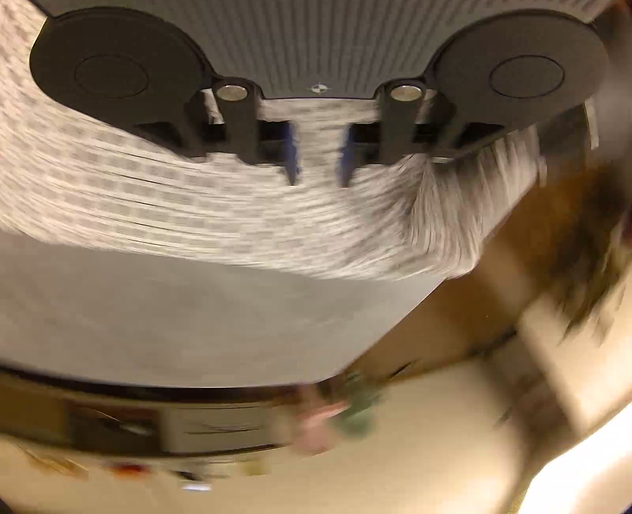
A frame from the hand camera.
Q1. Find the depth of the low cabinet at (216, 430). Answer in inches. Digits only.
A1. 49.0

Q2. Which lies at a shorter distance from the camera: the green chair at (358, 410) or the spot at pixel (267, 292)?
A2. spot at pixel (267, 292)

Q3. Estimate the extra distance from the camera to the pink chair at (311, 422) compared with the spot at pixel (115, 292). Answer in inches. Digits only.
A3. 60.3

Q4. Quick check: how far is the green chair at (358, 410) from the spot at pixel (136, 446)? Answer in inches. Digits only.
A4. 62.4

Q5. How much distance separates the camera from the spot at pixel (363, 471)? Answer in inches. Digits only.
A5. 69.3

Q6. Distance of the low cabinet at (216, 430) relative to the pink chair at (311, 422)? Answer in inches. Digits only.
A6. 31.7

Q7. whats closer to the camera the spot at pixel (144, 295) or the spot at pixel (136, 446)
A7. spot at pixel (144, 295)

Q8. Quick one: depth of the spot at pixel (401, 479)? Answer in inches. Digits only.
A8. 71.4

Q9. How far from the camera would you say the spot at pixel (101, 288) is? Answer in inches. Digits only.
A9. 10.8

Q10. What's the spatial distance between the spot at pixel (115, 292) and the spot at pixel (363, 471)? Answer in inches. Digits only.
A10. 91.5

